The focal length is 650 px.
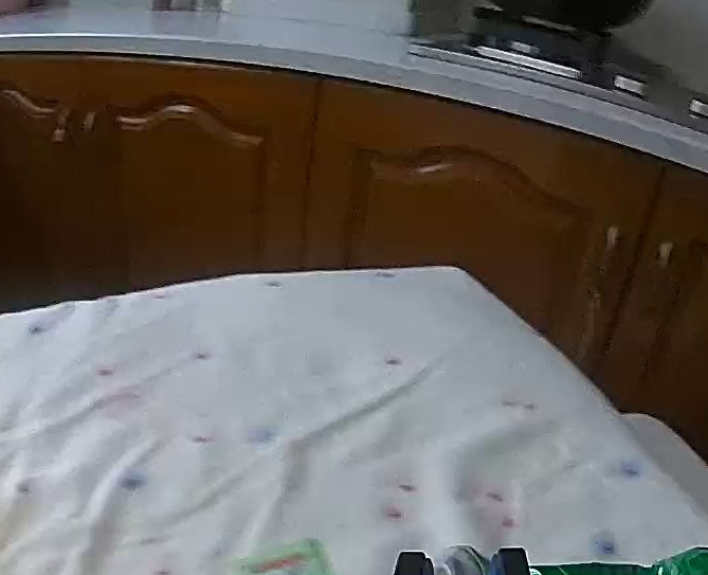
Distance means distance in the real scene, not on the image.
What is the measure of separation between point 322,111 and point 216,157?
7.61 inches

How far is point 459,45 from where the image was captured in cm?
97.4

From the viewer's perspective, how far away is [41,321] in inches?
16.31

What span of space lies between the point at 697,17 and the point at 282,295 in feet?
3.49

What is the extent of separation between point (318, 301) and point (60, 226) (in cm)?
88.5

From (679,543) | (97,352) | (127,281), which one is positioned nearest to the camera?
(679,543)

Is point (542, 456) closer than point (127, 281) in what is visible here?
Yes

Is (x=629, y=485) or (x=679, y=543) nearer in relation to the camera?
(x=679, y=543)

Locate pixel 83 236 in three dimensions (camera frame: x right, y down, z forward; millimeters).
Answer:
(-501, -108, 1137)

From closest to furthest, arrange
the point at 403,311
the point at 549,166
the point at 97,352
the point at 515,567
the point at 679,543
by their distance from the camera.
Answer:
the point at 515,567 → the point at 679,543 → the point at 97,352 → the point at 403,311 → the point at 549,166

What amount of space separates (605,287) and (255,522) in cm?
64.7

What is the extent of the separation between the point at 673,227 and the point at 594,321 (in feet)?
0.56

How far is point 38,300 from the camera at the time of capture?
1253mm

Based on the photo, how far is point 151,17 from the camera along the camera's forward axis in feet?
3.78

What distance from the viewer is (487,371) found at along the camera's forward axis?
0.40m

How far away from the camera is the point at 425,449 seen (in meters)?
0.34

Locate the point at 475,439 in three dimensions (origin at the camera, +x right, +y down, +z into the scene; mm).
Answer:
(66, 82, 343)

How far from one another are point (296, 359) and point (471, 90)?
498 mm

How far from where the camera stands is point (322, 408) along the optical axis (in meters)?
0.36

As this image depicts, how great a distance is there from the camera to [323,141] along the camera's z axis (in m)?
0.88

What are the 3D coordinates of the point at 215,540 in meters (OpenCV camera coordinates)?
(-0.065, 0.110, 0.272)

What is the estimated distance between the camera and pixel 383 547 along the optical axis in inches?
10.88
